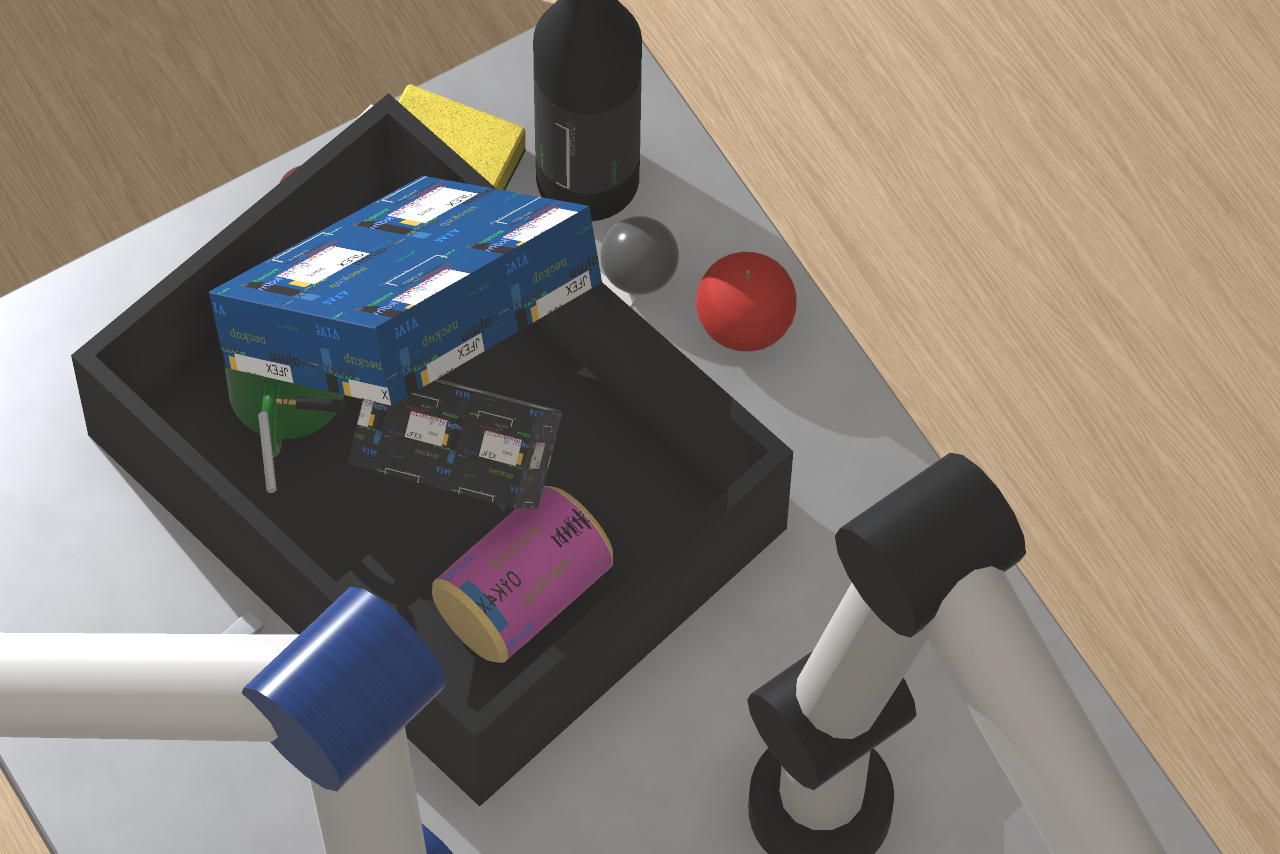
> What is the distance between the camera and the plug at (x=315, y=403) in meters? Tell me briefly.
Looks like 3.14 meters.
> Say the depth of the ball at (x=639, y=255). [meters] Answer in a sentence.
That's 3.23 meters.
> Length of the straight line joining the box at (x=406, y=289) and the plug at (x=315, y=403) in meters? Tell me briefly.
Straight line: 0.16 meters.
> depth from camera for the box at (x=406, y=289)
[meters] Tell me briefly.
3.02 meters from the camera.
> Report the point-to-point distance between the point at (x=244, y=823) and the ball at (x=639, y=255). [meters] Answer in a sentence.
I get 0.50 meters.
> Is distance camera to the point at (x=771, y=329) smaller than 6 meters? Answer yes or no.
Yes
